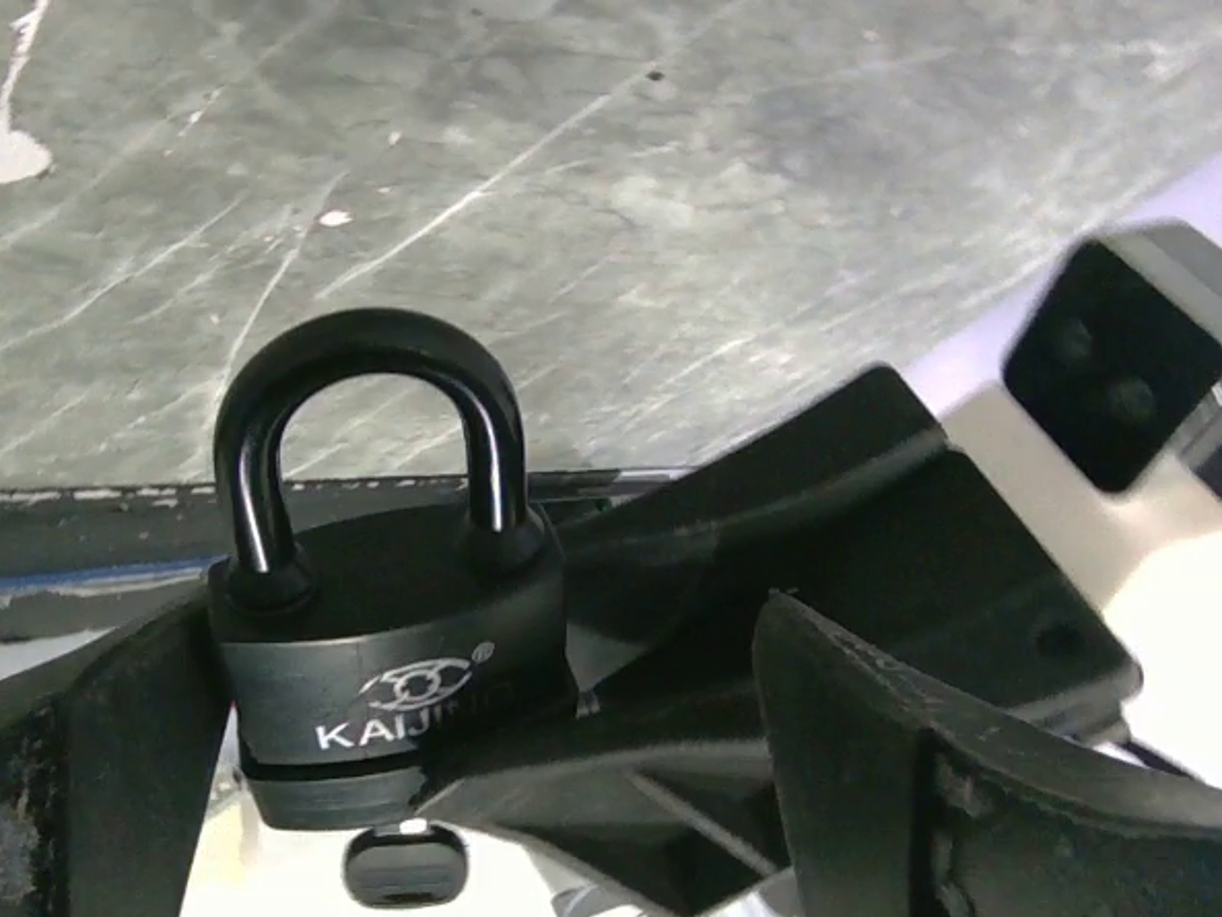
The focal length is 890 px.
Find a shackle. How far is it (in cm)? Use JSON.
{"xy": [347, 345], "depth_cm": 10.7}
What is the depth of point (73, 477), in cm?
29.0
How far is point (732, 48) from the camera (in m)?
0.248
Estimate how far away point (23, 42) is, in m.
0.160
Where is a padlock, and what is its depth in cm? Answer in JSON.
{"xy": [388, 623], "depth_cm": 12.5}
